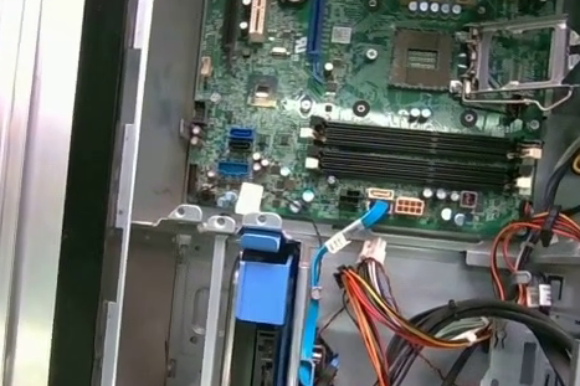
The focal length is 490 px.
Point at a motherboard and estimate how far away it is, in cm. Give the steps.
Pixel: (362, 82)
Edges: (195, 100), (548, 100)
Size in the image = 548 - 195 = 353 px
Physical size ≈ 24.6 cm
Depth = focal length · physical size / size in the image = 490 · 24.6 / 353 = 34.1 cm
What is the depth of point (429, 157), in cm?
34.7
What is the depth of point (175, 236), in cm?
37.1
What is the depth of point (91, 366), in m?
0.207
